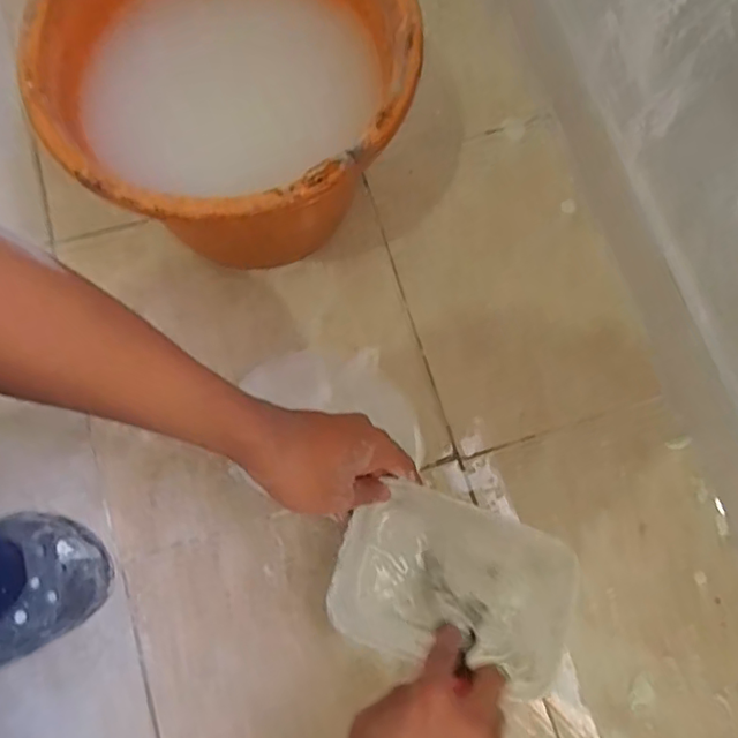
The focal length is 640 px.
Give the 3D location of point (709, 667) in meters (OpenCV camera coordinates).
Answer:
(0.278, 0.243, 0.526)

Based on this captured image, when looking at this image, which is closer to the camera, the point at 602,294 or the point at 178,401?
the point at 178,401

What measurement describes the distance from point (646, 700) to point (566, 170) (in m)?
0.48

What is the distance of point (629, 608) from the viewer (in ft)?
1.75

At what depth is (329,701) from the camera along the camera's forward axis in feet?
1.69

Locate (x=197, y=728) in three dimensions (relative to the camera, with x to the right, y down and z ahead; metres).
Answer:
(-0.135, 0.283, 0.509)

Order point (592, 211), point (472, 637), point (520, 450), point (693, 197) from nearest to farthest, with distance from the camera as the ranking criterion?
point (472, 637) → point (693, 197) → point (520, 450) → point (592, 211)

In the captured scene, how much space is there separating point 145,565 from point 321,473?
219 mm

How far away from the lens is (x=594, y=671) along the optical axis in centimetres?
52.2

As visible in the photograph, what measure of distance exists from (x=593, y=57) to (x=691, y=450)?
364 millimetres

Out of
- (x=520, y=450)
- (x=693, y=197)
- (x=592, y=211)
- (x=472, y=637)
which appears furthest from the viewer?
(x=592, y=211)

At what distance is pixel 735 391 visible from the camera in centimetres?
53.0

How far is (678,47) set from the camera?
477 mm

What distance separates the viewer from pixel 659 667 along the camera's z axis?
0.53 m

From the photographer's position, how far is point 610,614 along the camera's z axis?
1.750 feet

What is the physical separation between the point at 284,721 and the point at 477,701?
20.4 cm

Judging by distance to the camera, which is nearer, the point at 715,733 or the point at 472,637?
the point at 472,637

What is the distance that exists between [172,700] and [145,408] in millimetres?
294

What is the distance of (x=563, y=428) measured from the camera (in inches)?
22.72

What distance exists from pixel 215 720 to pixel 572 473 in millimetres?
358

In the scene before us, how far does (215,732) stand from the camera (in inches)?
20.01

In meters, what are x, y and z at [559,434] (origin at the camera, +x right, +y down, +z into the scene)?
(0.171, 0.058, 0.576)

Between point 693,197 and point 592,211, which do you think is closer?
point 693,197
